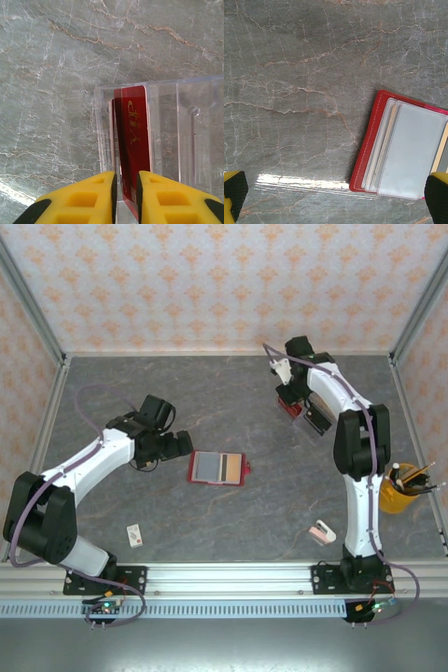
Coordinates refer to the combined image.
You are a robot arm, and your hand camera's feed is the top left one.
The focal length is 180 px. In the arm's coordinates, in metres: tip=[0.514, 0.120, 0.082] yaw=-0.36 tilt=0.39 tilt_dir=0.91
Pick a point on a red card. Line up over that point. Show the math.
Red card: at (132, 135)
Spot straight below the gripper: (120, 153)
Gap right in the picture ≈ 0.005 m
Gap up in the picture ≈ 0.017 m
Picture right, in the arm's axes = (cos(yaw), sin(yaw)) = (cos(-0.36), sin(-0.36)) = (0.936, -0.352)
Picture up, in the arm's axes = (-sin(yaw), cos(yaw)) = (0.352, 0.936)
Move = gap right × picture right + gap up × picture up = 0.005 × (0.936, -0.352) + 0.017 × (0.352, 0.936) = (0.011, 0.014) m
New position = tip + move = (0.514, 0.120) + (0.011, 0.014) = (0.525, 0.134) m
Distance to move = √(0.011² + 0.014²) = 0.018 m
Lined up before moving (within 0.02 m)? 0.018 < 0.02, so yes
